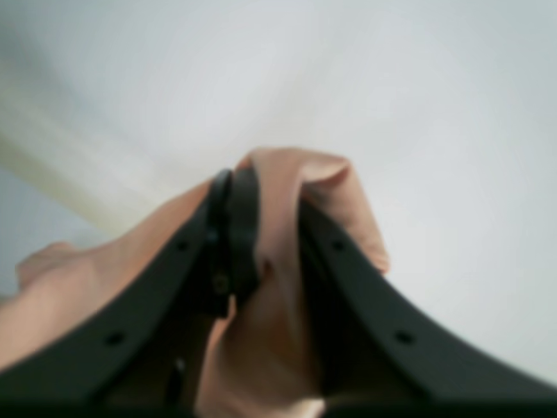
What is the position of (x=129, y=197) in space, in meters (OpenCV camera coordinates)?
(-0.279, -0.021, 0.642)

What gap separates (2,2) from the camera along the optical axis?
49.4cm

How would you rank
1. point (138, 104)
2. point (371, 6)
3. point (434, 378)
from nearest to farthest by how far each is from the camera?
point (434, 378) → point (371, 6) → point (138, 104)

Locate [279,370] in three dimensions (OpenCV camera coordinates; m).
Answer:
(0.000, 0.042, 0.091)

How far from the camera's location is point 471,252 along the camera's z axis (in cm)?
54.6

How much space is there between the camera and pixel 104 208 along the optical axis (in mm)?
641

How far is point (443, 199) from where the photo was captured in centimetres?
50.9

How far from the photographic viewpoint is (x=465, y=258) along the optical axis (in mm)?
553

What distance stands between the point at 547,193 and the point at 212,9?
50.7 centimetres

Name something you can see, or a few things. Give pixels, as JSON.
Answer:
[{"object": "T-shirt fabric", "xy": [315, 174]}]

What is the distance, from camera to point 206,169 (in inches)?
23.07

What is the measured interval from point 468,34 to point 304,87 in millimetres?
192

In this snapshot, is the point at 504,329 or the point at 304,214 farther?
the point at 504,329

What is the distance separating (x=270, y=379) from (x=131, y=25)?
0.534 metres

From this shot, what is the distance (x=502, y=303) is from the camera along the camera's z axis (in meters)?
0.582

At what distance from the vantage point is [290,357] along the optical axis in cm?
9.0

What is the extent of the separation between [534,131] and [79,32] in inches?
24.75

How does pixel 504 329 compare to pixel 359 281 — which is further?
pixel 504 329
